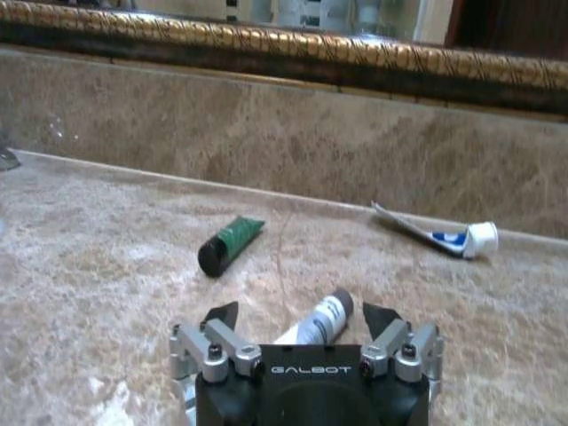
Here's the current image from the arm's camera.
(1) Can you tell me which is farther away, the blue-and-white packet at (440, 235) or the small white tube at (326, 317)?
Solution: blue-and-white packet
(2) Can you tell how far the point at (425, 174) is from the camera (centimeters)? Just the number.
Solution: 41.9
(3) Compare the point at (161, 112) with the point at (17, 382): which one is closer to the camera?
Solution: point at (17, 382)
(4) What's nearer the camera in this picture, the point at (67, 111) or the point at (144, 210)?
Solution: point at (144, 210)
(5) How far away does the point at (198, 161) sit from the point where this was shot (centimeters)? Just the number.
Solution: 45.7
(6) Compute the depth of the point at (342, 218) in camera coordinates. In centimeters, please. Just the number.
Solution: 40.6
